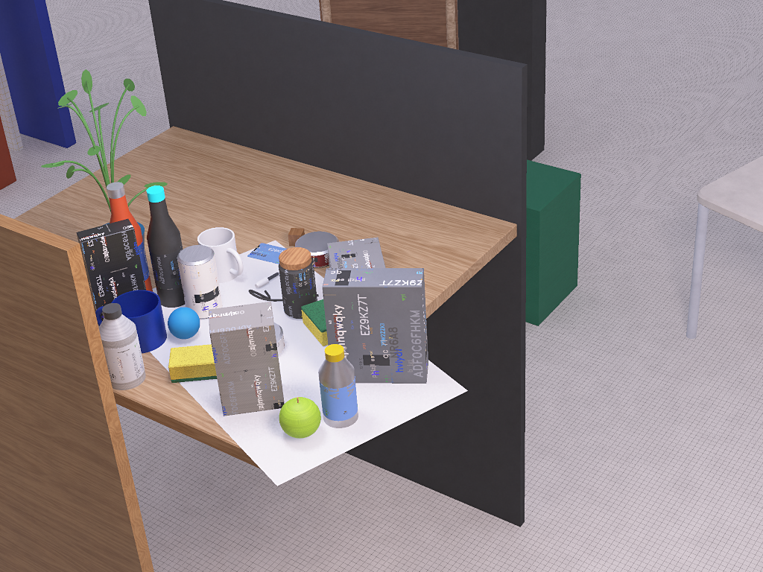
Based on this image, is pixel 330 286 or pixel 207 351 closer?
pixel 330 286

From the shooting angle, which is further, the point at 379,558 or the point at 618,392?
the point at 618,392

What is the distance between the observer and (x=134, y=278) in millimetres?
2214

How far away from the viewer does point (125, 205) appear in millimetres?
2215

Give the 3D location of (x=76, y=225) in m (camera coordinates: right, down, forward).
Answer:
(-0.629, -0.125, 2.560)

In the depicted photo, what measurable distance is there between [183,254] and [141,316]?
0.470 feet

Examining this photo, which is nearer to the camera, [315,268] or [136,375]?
[136,375]

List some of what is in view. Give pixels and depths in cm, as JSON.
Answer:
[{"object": "box", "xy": [378, 322], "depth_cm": 198.9}, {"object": "bottle", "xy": [337, 389], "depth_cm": 192.5}]

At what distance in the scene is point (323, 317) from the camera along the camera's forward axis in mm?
2164

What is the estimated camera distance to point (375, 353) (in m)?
2.024

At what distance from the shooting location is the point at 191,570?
9.369 feet

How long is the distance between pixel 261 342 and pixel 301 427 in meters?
0.146

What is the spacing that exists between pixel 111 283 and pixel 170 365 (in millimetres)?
223

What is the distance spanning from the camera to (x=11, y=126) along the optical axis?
15.239ft

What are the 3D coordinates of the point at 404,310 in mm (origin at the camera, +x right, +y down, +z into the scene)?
(37, 40, 1972)

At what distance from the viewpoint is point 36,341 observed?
1.595 m

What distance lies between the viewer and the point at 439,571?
2.806 metres

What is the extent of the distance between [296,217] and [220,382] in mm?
639
